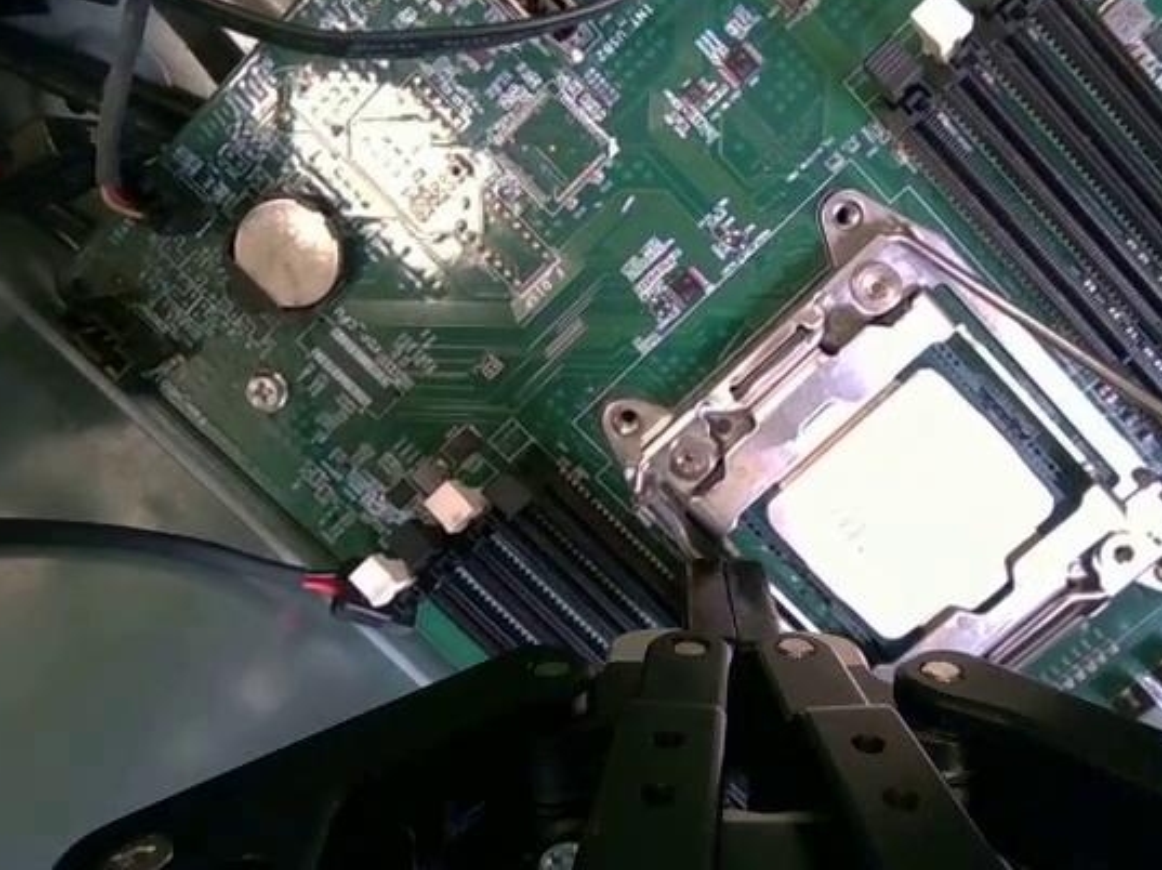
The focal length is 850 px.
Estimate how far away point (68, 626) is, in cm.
16.1
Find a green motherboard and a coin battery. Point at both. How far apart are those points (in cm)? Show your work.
Green motherboard: at (505, 156), depth ≈ 15.5 cm
Coin battery: at (286, 249), depth ≈ 15.5 cm
Gap across the image ≈ 4.3 cm
Depth gap = 15.5 - 15.5 = 0.0 cm
Total distance = sqrt(gap across the image^2 + depth gap^2) = sqrt(4.3^2 + 0.0^2) = 4.3 cm
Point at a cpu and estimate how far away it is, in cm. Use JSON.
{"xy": [918, 492], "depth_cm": 15.6}
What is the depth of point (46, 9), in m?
0.169
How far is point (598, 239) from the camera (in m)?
0.158
